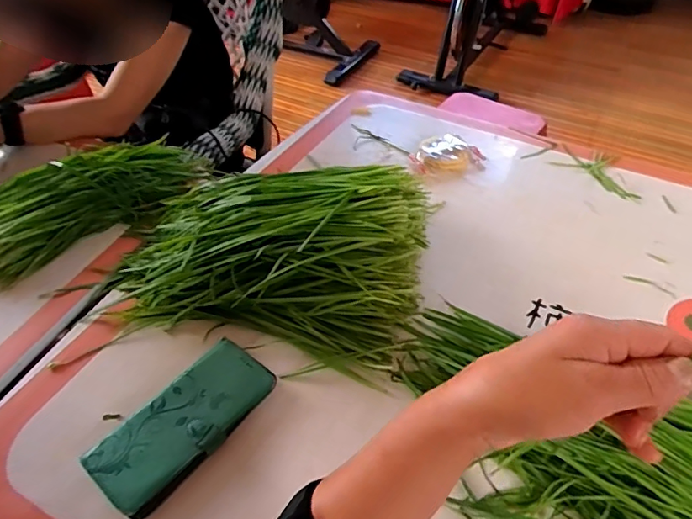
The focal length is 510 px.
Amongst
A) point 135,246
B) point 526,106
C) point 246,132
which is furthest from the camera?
point 526,106

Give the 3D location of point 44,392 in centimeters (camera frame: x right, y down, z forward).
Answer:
(-28.7, 12.6, 48.9)

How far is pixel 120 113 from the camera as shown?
0.85 metres

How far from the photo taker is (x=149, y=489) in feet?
1.35

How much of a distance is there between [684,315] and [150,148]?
0.70 metres

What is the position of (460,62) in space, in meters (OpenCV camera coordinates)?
(0.495, -0.854, 2.201)

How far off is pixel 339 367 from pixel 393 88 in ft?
6.72

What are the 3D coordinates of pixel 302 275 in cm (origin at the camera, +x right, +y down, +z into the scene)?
(-4.4, 1.6, 51.3)

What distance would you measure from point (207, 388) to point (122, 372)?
9.7 centimetres

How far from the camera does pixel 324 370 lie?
502mm

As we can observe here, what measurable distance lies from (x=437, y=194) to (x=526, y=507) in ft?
1.31

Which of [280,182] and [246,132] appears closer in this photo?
[280,182]

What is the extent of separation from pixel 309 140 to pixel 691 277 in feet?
1.75

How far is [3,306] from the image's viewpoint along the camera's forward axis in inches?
21.94

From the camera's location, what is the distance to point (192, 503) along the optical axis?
44.2 cm

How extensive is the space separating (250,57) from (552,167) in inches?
27.02

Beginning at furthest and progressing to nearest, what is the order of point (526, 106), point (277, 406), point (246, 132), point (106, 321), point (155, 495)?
point (526, 106), point (246, 132), point (106, 321), point (277, 406), point (155, 495)

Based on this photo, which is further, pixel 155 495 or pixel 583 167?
pixel 583 167

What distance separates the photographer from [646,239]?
0.64 m

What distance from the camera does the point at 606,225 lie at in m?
0.66

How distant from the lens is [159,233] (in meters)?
0.62

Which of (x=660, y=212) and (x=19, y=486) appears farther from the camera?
(x=660, y=212)

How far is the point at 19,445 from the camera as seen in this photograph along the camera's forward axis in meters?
0.45
